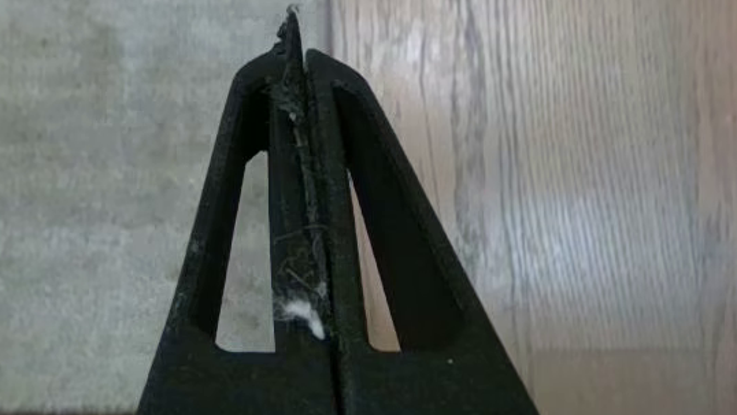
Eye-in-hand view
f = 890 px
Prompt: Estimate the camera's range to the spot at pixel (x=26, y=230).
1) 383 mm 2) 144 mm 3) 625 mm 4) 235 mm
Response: 3

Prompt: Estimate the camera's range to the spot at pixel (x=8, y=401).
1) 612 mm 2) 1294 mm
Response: 1

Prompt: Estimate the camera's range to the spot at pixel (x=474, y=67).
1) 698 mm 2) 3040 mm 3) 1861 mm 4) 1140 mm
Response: 1

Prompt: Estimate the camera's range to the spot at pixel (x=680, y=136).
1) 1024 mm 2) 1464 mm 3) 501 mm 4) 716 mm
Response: 4

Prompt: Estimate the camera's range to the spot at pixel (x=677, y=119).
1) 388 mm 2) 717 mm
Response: 2

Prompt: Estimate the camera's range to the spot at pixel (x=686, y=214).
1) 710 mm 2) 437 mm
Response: 1

